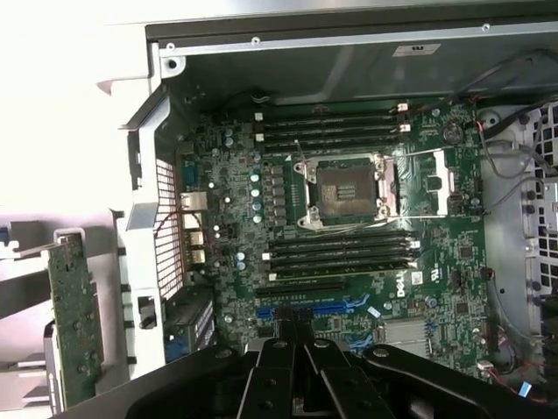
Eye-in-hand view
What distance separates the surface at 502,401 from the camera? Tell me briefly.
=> In this image, the depth of the surface at 502,401 is roughly 7.8cm.
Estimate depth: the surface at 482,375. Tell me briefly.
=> The distance from the camera to the surface at 482,375 is 36.1cm.
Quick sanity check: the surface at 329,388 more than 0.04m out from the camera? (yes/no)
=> yes
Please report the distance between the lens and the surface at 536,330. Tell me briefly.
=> The distance between the lens and the surface at 536,330 is 36.8cm.
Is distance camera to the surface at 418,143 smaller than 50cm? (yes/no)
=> yes
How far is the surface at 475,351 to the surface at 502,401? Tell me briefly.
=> The distance of the surface at 475,351 from the surface at 502,401 is about 33.8cm.
